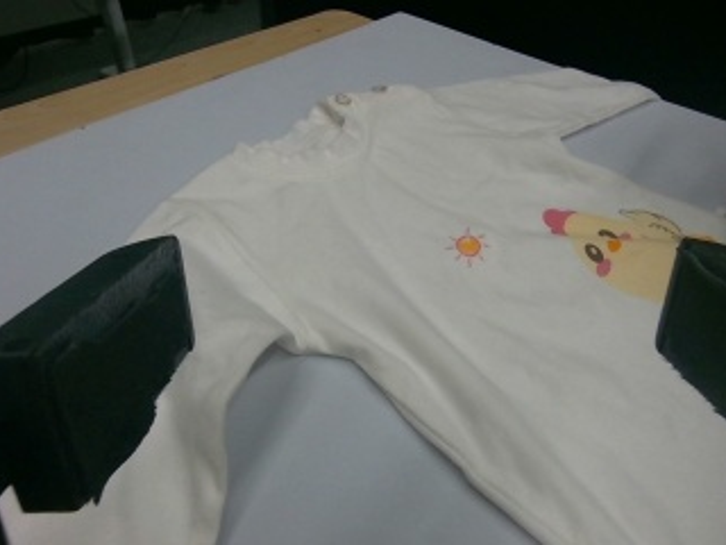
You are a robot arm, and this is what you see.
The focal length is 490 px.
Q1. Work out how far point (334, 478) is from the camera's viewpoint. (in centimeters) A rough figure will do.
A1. Around 19 cm.

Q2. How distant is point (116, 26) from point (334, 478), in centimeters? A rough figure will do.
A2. About 181 cm, straight-line.

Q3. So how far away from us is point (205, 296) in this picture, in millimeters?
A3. Around 242 mm.

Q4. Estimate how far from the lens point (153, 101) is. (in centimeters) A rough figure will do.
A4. The depth is 42 cm.

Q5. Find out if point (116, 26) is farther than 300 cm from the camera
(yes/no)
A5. no

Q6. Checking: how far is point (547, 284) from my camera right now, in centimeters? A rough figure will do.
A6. I'd say 27 cm.

